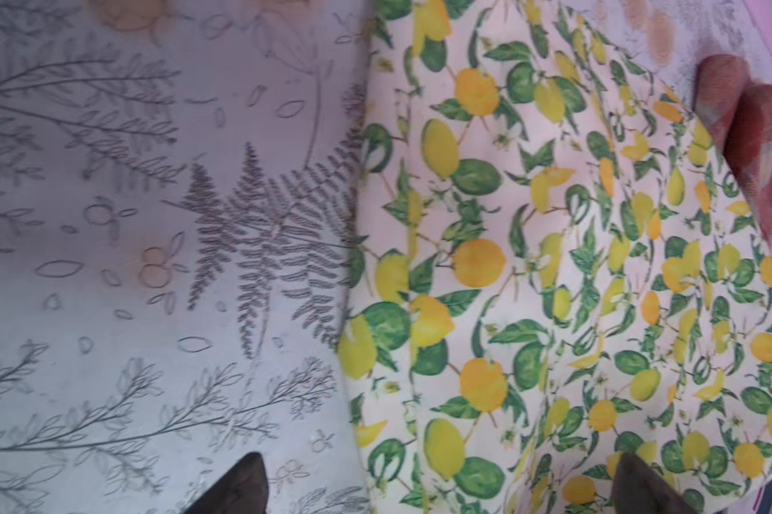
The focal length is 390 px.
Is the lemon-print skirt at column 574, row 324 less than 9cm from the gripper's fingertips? Nope.
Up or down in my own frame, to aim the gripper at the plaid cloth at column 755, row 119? Up.
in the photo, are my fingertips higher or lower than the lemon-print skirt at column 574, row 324 Lower.
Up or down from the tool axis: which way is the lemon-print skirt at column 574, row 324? Down.
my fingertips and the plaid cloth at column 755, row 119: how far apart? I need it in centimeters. 40.0cm.
